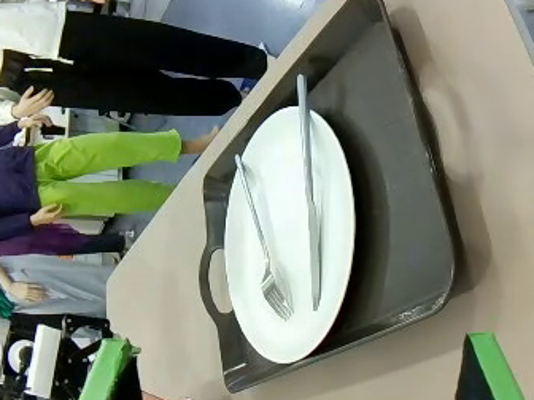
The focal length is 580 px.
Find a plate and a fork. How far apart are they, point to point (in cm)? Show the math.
Plate: pixel (270, 156), depth ≈ 62.4 cm
Fork: pixel (274, 294), depth ≈ 60.1 cm
Offset in the image plane ≈ 14.7 cm
Depth offset = 62.4 - 60.1 = 2.3 cm
Distance = sqrt(offset in the image plane^2 + depth offset^2) = sqrt(14.7^2 + 2.3^2) = 14.9 cm
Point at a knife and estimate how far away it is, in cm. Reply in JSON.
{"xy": [302, 84], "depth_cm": 53.8}
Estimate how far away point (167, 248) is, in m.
0.959
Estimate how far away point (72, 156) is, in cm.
260.3
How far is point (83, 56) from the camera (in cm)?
199.2
